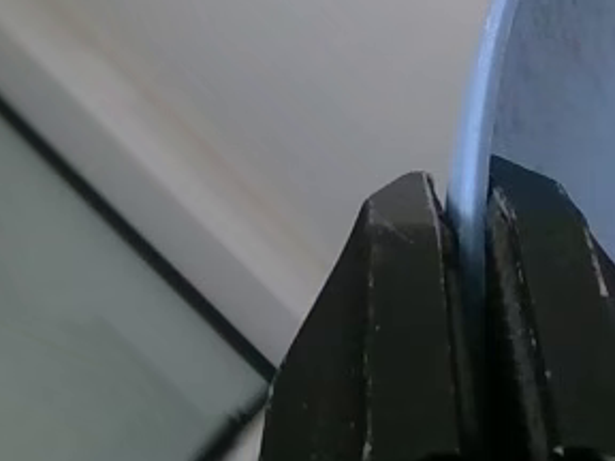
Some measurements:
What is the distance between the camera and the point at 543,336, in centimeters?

6.7 centimeters

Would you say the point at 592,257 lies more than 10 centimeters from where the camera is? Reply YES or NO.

NO

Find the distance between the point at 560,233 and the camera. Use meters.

0.076 meters

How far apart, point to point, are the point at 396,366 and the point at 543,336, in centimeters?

1.2 centimeters

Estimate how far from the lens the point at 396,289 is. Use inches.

2.8 inches

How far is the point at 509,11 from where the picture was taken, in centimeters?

9.0 centimeters

